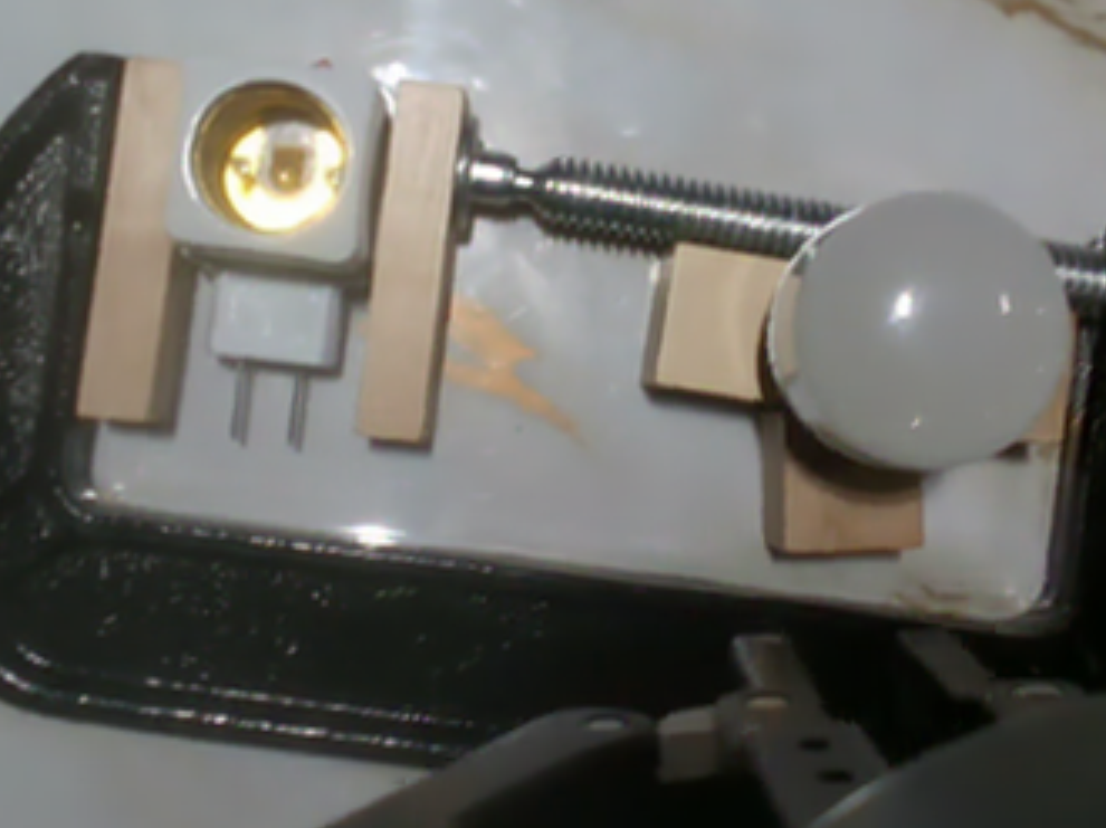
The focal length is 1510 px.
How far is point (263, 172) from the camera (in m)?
0.310
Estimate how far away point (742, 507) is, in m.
0.346
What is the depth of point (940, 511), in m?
0.348
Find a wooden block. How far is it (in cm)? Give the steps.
Location: (413, 229)
Endpoints: (395, 439), (430, 85)
Size in pixels = sqrt((430 - 395)^2 + (439 - 85)^2) = 356 px
True size: about 7.5 cm
Depth = focal length * true size / size in pixels = 1510 * 7.5 / 356 = 31.8 cm
